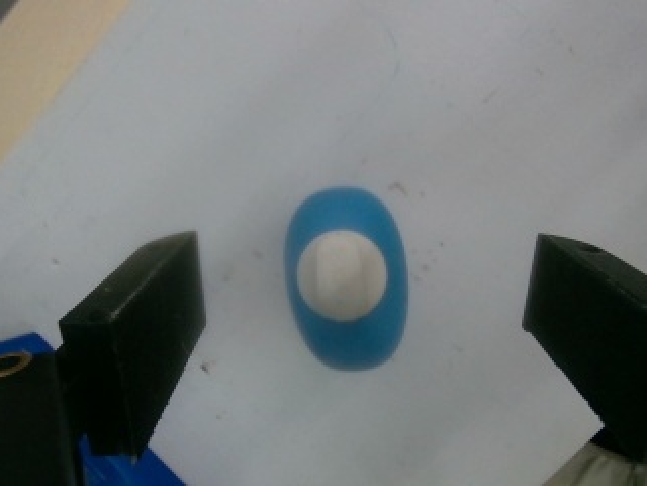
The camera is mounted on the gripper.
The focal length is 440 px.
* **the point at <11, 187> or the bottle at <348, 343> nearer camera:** The bottle at <348, 343>
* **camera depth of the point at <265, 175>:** 350 millimetres
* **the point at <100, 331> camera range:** 67 millimetres
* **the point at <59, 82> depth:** 379 millimetres
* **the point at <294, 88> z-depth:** 346 millimetres
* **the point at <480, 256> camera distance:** 338 millimetres
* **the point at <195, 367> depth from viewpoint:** 361 millimetres
